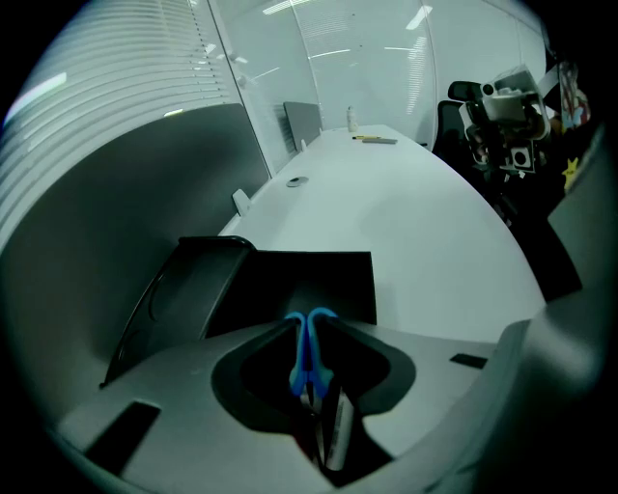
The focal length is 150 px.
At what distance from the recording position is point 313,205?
29.7cm

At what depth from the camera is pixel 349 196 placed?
0.292 meters

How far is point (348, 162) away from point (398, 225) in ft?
1.099

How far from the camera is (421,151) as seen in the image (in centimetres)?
42.9

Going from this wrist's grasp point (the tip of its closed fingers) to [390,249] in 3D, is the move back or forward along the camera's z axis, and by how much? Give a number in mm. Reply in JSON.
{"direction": "forward", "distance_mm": 72}

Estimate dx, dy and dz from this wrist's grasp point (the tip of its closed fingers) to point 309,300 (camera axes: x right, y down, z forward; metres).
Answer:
(-0.005, 0.011, 0.050)

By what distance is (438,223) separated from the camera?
0.189m

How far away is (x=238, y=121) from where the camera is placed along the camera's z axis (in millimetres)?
274

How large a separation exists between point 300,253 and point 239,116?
395 millimetres

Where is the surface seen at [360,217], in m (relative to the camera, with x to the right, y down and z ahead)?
(0.091, -0.045, 0.239)

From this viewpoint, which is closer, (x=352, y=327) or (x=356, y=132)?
(x=352, y=327)

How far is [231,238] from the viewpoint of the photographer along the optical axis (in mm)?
138

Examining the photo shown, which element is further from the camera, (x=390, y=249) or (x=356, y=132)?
(x=356, y=132)

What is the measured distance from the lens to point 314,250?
0.212m

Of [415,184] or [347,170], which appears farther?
[347,170]

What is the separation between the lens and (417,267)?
0.154 meters

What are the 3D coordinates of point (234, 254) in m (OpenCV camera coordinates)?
(-0.072, 0.010, 0.136)

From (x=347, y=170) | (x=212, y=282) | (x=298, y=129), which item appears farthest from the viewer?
(x=298, y=129)

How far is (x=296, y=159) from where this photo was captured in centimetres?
58.4

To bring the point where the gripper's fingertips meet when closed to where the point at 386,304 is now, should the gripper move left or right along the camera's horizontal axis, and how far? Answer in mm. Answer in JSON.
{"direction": "right", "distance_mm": 76}

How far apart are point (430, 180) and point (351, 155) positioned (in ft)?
1.007

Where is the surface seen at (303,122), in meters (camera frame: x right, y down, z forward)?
(-0.019, -0.673, 0.665)

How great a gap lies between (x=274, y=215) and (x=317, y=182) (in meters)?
0.157

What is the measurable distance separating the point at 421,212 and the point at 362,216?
0.108m

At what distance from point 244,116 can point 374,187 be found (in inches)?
14.83

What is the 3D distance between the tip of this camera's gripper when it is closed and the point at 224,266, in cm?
9.4

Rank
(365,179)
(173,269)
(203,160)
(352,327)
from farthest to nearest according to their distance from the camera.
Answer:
(365,179) → (203,160) → (173,269) → (352,327)
